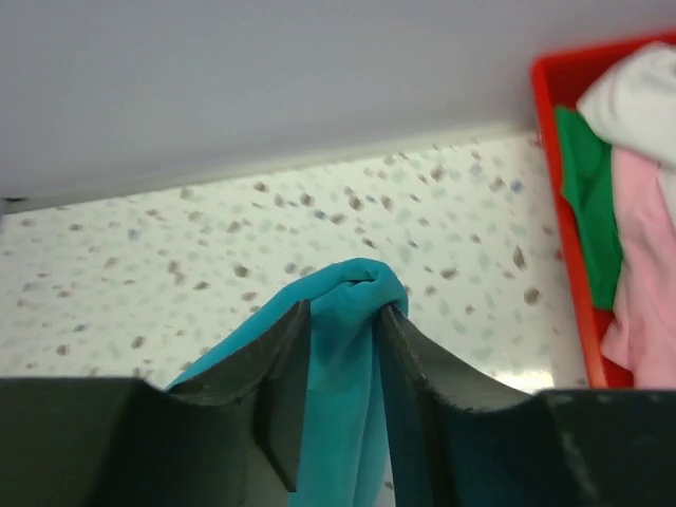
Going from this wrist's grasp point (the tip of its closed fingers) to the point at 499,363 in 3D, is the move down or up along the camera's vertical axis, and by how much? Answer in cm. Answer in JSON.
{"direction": "down", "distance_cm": 9.0}

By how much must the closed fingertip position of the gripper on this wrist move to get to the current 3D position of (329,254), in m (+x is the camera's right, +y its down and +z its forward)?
(-0.021, -0.026, 0.382)

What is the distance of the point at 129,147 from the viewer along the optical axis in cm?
60.7

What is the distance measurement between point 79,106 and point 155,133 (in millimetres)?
93

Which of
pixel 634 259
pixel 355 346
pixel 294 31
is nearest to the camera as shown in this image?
pixel 355 346

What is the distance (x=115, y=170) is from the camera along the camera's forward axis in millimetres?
660

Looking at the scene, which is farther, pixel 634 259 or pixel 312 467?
pixel 634 259

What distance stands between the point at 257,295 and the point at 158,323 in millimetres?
150

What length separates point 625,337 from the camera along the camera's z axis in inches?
15.07

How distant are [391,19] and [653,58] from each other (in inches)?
9.99

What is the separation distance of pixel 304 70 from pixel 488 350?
0.372 metres

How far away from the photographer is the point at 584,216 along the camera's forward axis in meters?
0.406

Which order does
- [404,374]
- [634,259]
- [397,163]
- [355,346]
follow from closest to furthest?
[404,374], [355,346], [634,259], [397,163]

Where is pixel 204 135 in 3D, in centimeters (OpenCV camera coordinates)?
(-20.0, -17.5, 58.2)

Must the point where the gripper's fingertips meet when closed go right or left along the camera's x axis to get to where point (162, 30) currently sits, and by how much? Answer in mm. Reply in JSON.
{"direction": "left", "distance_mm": 190}

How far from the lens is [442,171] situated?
0.527 meters

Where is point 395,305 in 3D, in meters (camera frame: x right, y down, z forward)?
(0.017, 0.016, 0.146)

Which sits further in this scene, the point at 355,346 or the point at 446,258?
the point at 446,258

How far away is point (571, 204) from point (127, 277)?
0.587 meters

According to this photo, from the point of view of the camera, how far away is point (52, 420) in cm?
3.2

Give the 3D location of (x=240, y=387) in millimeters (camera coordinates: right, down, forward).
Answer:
(-19, 22, 73)

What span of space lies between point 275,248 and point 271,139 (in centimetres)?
15.8

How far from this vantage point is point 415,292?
1.584 feet

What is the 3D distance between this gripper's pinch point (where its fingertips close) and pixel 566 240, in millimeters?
308

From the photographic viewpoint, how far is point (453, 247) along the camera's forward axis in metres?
0.488

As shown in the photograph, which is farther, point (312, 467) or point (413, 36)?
point (413, 36)

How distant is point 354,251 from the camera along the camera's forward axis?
1.715 ft
